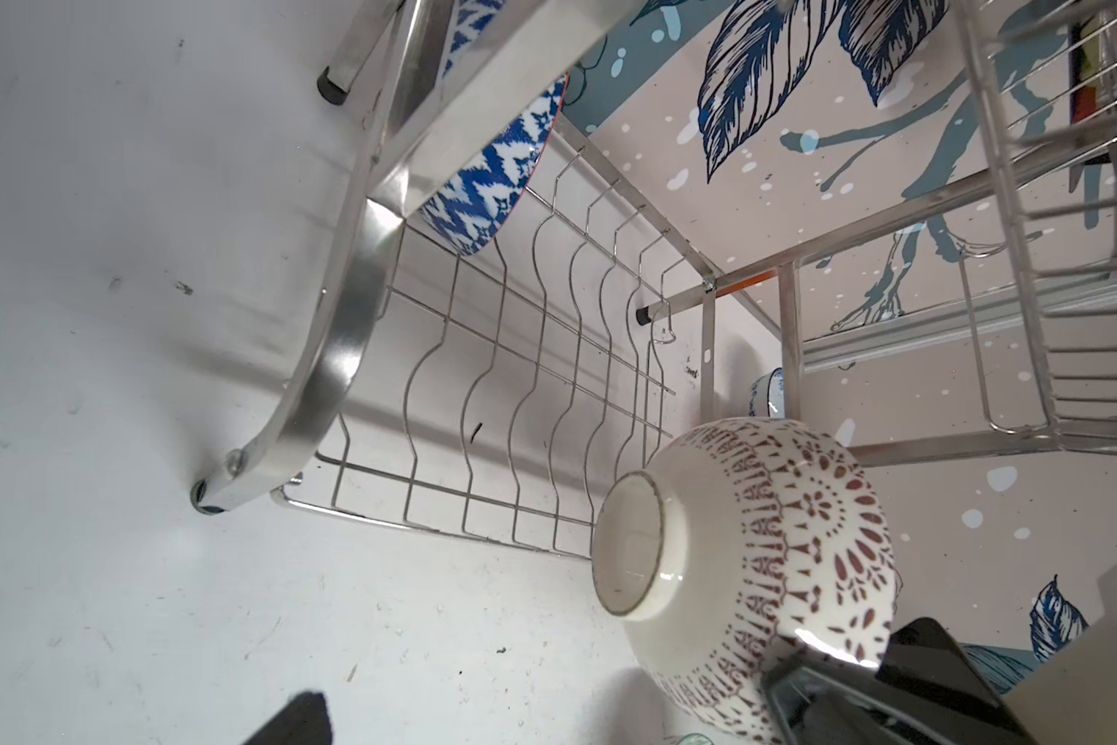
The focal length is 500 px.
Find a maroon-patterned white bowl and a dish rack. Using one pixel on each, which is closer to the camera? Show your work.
Maroon-patterned white bowl: at (741, 542), depth ≈ 15.1 cm
Dish rack: at (594, 393), depth ≈ 42.8 cm
Comparison: 15.1 < 42.8
Answer: maroon-patterned white bowl
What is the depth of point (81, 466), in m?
0.195
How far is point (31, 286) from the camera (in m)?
0.191
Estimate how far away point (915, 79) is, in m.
0.444
